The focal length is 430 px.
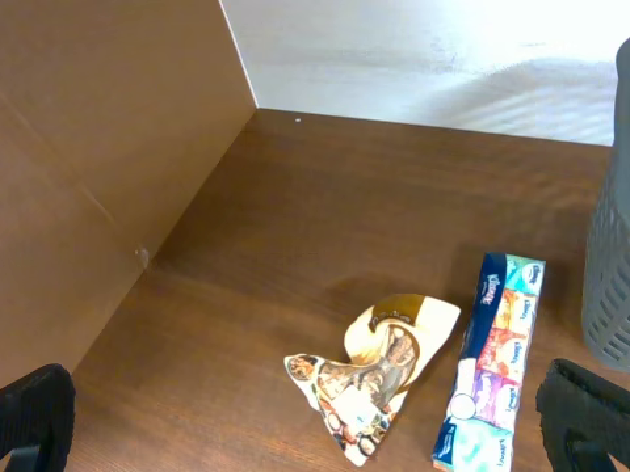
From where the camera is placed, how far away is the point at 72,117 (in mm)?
551

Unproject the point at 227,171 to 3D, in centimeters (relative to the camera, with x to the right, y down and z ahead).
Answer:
(-16.7, -12.5, 82.8)

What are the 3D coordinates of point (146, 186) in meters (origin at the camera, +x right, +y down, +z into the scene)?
(-0.268, -0.078, 0.686)

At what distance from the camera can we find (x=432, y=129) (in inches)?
30.89

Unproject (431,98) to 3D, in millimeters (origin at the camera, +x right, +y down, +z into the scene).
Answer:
(205, -241, 745)

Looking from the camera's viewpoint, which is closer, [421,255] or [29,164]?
[29,164]

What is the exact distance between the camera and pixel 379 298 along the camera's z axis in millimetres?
600

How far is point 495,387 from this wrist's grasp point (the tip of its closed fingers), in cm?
41.7

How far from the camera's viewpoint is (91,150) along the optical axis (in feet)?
1.91

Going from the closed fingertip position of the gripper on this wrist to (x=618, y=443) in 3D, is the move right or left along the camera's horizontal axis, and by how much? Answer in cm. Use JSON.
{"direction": "right", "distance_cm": 5.0}

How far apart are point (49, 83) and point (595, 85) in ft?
2.43

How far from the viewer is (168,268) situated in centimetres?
71.1

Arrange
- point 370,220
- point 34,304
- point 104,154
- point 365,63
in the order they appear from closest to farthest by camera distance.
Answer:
point 34,304 < point 104,154 < point 370,220 < point 365,63

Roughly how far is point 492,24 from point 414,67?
14.1cm

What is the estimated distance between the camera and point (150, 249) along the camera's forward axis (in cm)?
72.1

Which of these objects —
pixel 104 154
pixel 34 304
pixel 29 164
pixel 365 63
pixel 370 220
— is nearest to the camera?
pixel 29 164

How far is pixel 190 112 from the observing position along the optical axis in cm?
74.8

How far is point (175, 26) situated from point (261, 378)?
0.55m

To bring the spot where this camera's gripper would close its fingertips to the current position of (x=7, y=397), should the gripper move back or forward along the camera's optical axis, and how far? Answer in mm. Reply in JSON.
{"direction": "back", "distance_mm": 25}

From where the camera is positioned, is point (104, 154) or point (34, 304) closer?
point (34, 304)

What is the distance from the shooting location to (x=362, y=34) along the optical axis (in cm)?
70.1

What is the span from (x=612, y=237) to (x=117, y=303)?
2.164 ft

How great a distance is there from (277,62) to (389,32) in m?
0.24

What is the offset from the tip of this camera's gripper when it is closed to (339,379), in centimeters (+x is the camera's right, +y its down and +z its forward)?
(2.7, 13.2, 39.6)

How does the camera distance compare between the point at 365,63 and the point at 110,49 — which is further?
the point at 365,63

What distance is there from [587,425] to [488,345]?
43.1cm

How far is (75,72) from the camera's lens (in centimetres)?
54.3
